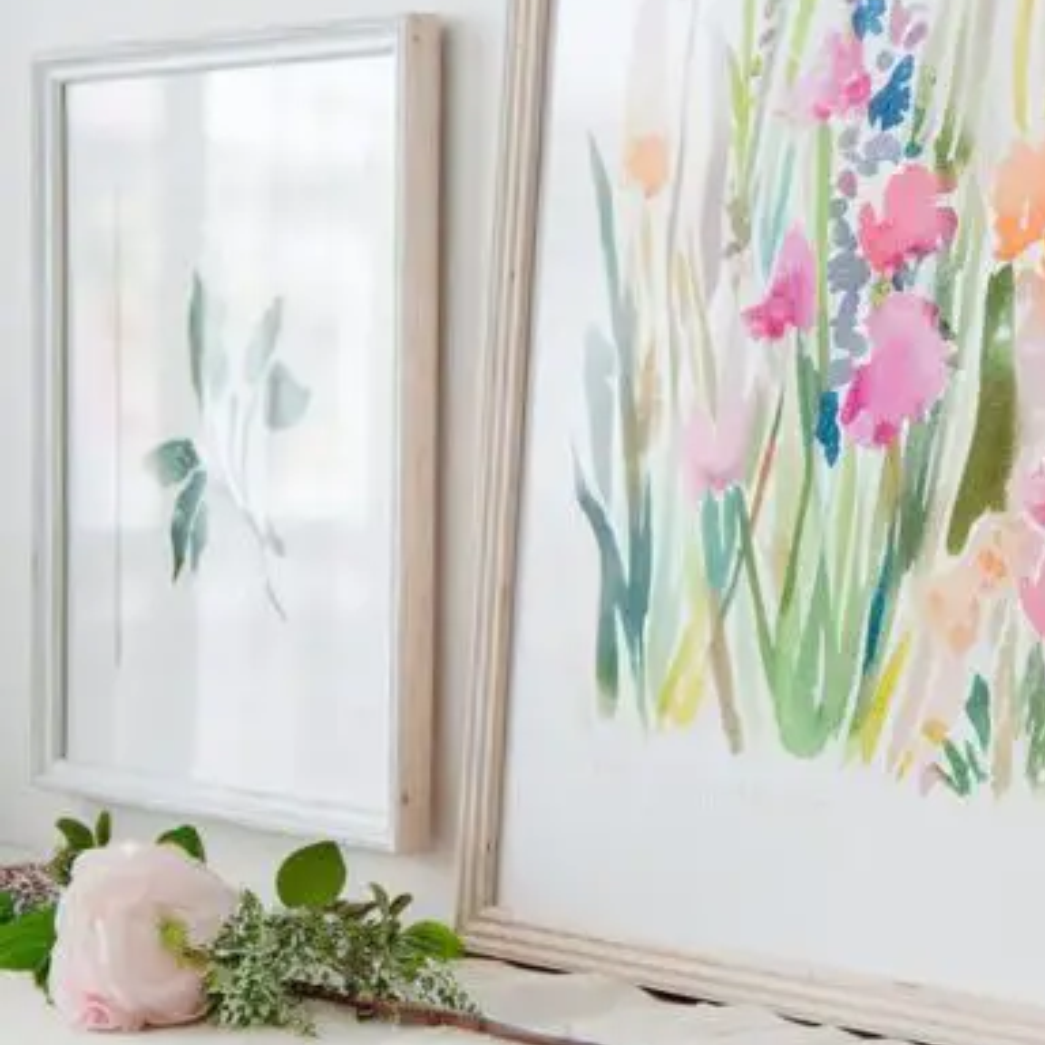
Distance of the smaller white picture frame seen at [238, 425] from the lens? roughly 2.13 m
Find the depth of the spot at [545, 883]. roughly 1.95 m
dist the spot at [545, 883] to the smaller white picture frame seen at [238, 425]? roughly 0.30 m
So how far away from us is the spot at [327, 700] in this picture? roughly 2.07 m
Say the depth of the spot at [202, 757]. roughly 2.15 m
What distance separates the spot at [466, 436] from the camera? roughly 2.03 m
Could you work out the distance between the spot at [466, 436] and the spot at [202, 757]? roughly 0.22 m
